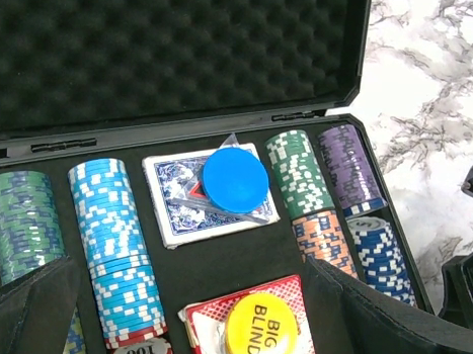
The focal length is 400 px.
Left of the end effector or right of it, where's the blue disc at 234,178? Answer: right
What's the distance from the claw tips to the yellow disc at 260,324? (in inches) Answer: ~4.9 inches
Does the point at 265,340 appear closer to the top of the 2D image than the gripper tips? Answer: no
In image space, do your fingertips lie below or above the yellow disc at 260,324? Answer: above
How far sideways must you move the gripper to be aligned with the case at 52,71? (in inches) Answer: 3.9 inches to the left
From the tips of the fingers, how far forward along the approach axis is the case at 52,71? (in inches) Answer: ~6.7 inches
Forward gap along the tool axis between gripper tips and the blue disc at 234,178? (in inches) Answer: ~4.7 inches
